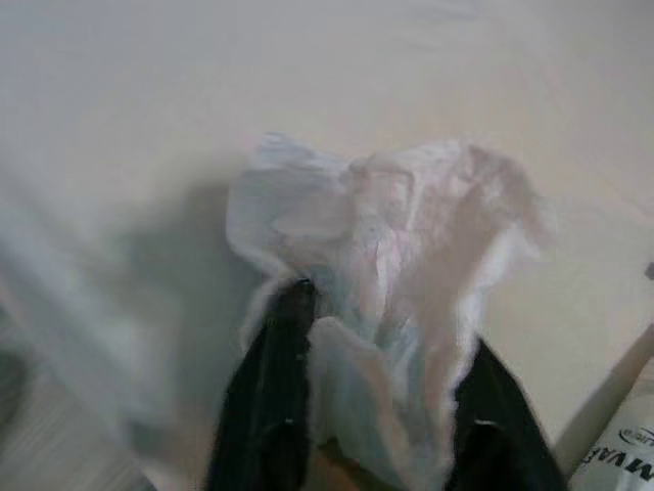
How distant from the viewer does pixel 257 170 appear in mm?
112

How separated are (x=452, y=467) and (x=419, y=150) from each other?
59 millimetres

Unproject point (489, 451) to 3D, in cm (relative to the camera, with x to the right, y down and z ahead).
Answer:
(2.5, 3.2, 6.3)

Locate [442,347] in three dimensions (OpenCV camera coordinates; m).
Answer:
(0.019, 0.018, 0.068)

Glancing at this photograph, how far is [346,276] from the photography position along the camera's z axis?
85 mm

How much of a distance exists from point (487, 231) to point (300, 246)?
0.139ft

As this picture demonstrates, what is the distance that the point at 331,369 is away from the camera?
75 millimetres

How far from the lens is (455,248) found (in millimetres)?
81

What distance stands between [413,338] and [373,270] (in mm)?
16

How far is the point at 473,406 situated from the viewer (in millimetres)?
65

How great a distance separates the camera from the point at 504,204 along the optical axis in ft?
0.266

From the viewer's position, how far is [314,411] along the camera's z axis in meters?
0.078

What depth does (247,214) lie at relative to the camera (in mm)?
110

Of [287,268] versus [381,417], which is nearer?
[381,417]

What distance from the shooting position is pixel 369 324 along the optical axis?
0.252 ft

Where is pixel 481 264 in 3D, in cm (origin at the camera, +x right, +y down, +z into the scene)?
(2.8, 0.4, 7.5)

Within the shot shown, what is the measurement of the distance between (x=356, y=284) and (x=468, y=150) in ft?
0.120

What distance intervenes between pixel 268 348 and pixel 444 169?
51mm

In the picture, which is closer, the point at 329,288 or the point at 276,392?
the point at 276,392
